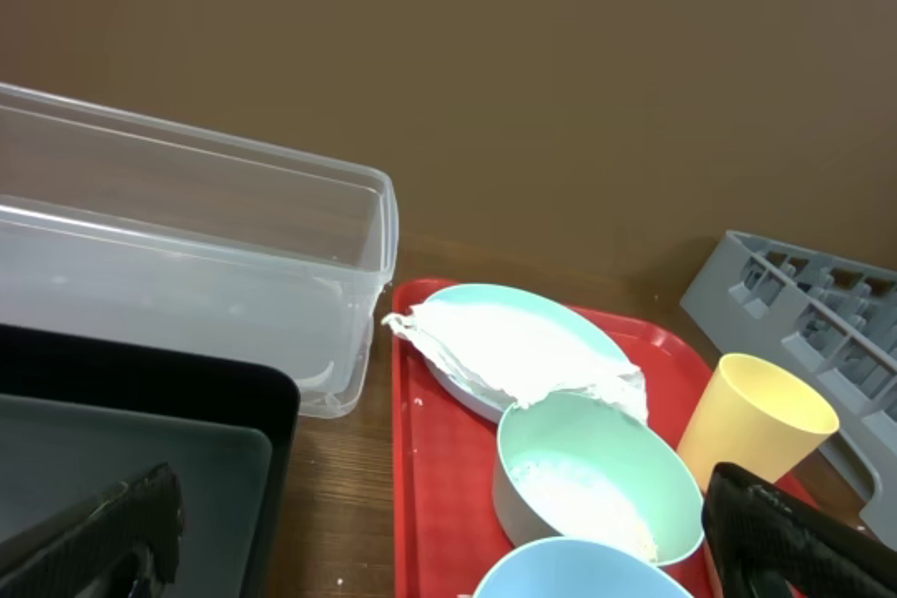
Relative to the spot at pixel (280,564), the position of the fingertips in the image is higher.
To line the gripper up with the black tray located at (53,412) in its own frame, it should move 209mm left and 106mm down.
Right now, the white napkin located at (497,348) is 357mm from the gripper tips.
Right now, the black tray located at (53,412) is 282mm from the gripper tips.
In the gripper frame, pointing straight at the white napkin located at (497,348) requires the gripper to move down.
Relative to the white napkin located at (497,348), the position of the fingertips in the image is lower.
